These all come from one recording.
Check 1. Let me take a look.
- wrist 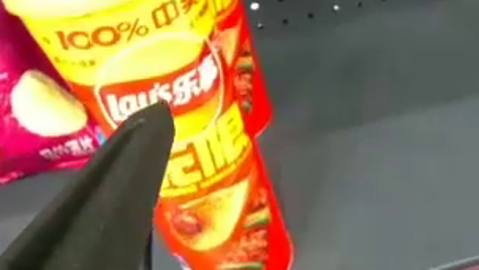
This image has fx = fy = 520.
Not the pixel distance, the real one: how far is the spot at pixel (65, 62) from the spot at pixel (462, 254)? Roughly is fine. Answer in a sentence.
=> That's roughly 238mm.
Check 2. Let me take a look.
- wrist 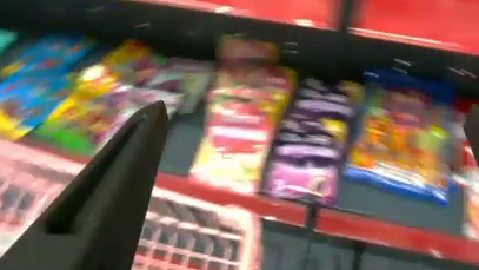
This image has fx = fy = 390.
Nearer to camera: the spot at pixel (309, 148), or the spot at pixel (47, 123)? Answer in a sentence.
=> The spot at pixel (309, 148) is closest.
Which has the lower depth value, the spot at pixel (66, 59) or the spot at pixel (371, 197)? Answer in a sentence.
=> The spot at pixel (371, 197) is nearer.
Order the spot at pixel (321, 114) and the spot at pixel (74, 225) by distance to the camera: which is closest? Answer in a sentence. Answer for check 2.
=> Pretty sure it's the spot at pixel (74, 225).
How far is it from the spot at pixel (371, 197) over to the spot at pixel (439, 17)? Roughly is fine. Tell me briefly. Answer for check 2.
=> ~379mm
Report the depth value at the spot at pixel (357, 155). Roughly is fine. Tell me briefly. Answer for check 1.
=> Roughly 372mm from the viewpoint.
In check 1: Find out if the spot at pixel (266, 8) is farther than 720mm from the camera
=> No
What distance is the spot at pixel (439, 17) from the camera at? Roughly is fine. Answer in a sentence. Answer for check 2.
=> I'd say 260mm.
